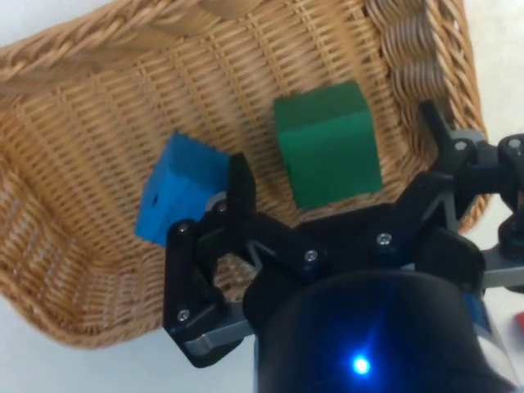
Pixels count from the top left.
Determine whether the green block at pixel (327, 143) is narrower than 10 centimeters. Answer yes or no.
yes

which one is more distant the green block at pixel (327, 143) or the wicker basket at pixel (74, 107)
The wicker basket lies farther out.

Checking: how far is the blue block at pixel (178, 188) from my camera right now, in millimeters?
273 millimeters or so.

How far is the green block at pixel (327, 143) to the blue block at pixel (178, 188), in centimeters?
roughly 8 centimeters

